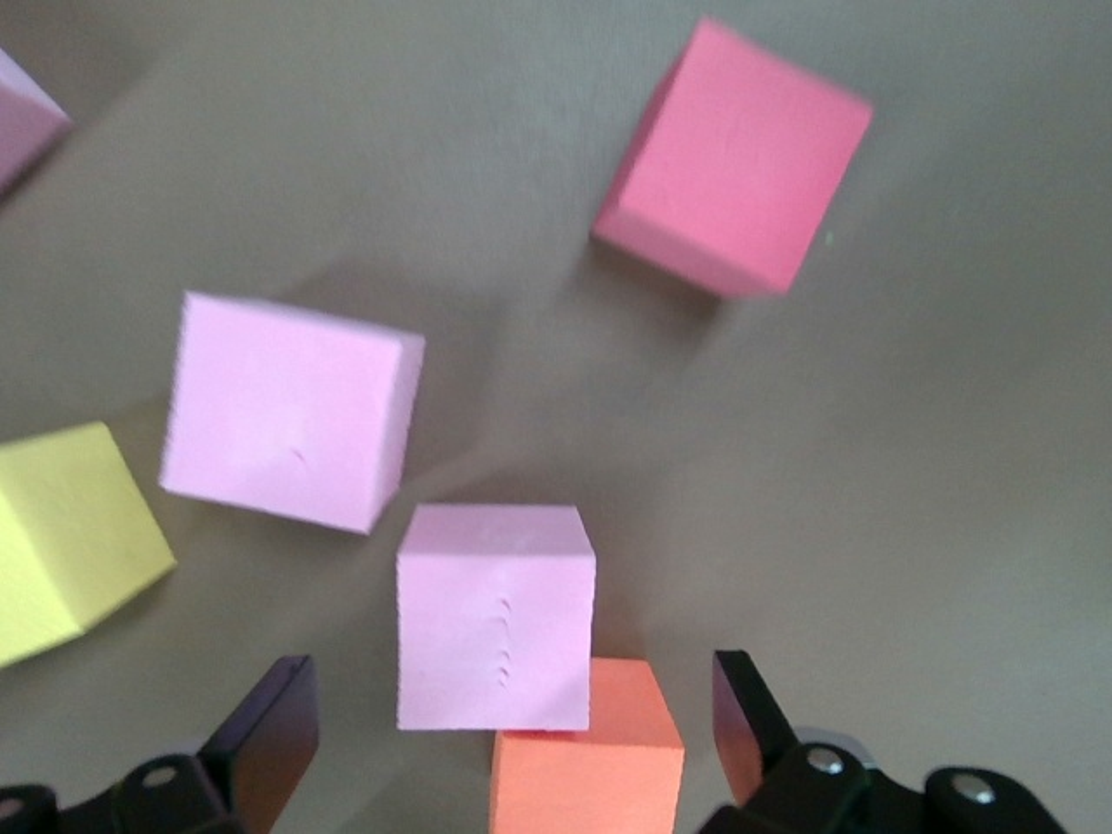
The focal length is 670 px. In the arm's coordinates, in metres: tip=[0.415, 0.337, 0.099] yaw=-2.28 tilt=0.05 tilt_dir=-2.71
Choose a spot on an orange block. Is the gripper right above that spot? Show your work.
Orange block: pixel (584, 758)
Where the gripper would land: (517, 588)
Error right in the picture ≈ 0.022 m
Error up in the picture ≈ -0.061 m
Picture right, in the arm's axes = (cos(yaw), sin(yaw)) = (cos(-2.28), sin(-2.28)) = (-0.651, -0.759)
Picture up, in the arm's axes = (-sin(yaw), cos(yaw)) = (0.759, -0.651)
Move = error right · picture right + error up · picture up = 0.022 · (-0.651, -0.759) + (-0.061) · (0.759, -0.651) = (-0.061, 0.023) m
Goal = tip + move = (0.415, 0.337) + (-0.061, 0.023) = (0.354, 0.360) m
Distance to move = √((-0.061)² + 0.023²) = 0.065 m
Lined up (within 0.02 m)? 0.065 ≥ 0.02, so no
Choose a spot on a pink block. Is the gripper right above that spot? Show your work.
Pink block: pixel (496, 614)
Where the gripper would land: (517, 588)
Error right in the picture ≈ -0.007 m
Error up in the picture ≈ -0.009 m
Picture right, in the arm's axes = (cos(yaw), sin(yaw)) = (cos(-2.28), sin(-2.28)) = (-0.651, -0.759)
Picture up, in the arm's axes = (-sin(yaw), cos(yaw)) = (0.759, -0.651)
Move = error right · picture right + error up · picture up = -0.007 · (-0.651, -0.759) + (-0.009) · (0.759, -0.651) = (-0.002, 0.011) m
Goal = tip + move = (0.415, 0.337) + (-0.002, 0.011) = (0.413, 0.348) m
Distance to move = √((-0.002)² + 0.011²) = 0.011 m
Lined up (within 0.02 m)? 0.011 < 0.02, so yes
